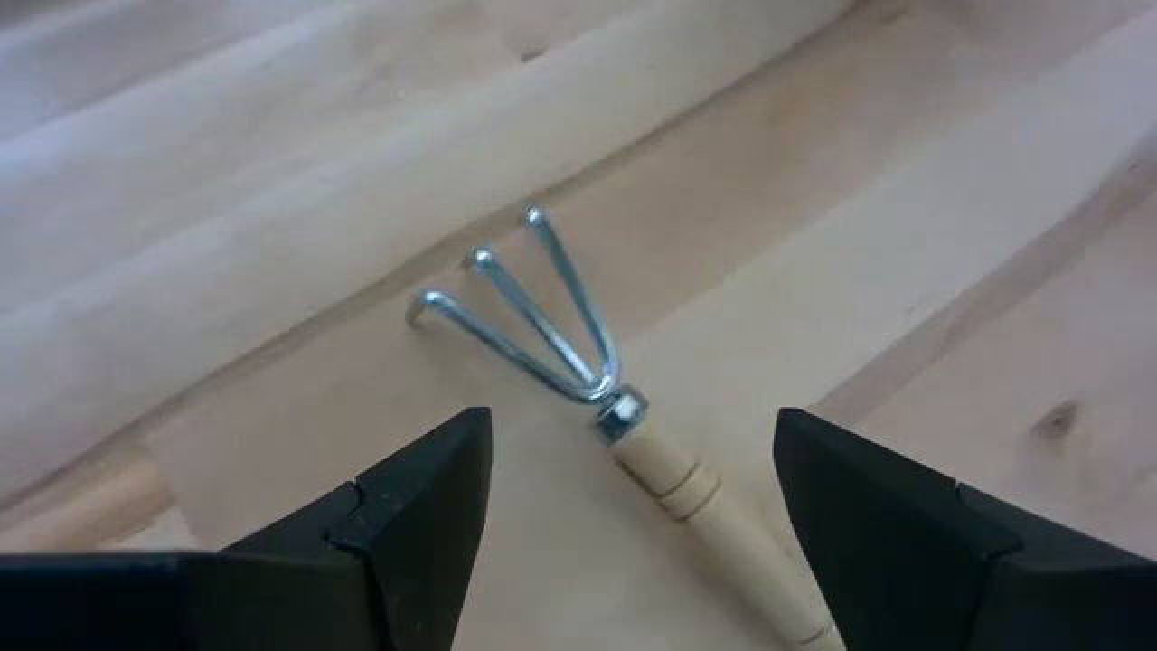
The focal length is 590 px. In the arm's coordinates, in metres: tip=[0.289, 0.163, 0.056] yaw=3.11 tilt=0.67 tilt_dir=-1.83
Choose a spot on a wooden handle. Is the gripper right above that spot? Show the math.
Wooden handle: pixel (684, 487)
Spot straight below the gripper: (590, 456)
Gap right in the picture ≈ 0.020 m
Gap up in the picture ≈ -0.008 m
Picture right, in the arm's axes = (cos(yaw), sin(yaw)) = (cos(3.11), sin(3.11)) = (-1.000, 0.032)
Picture up, in the arm's axes = (-sin(yaw), cos(yaw)) = (-0.032, -1.000)
Move = gap right × picture right + gap up × picture up = 0.020 × (-1.000, 0.032) + (-0.008) × (-0.032, -1.000) = (-0.020, 0.009) m
New position = tip + move = (0.289, 0.163) + (-0.020, 0.009) = (0.269, 0.172) m
Length of the move = √((-0.020)² + 0.009²) = 0.022 m
Lined up (within 0.02 m)? 0.022 ≥ 0.02, so no
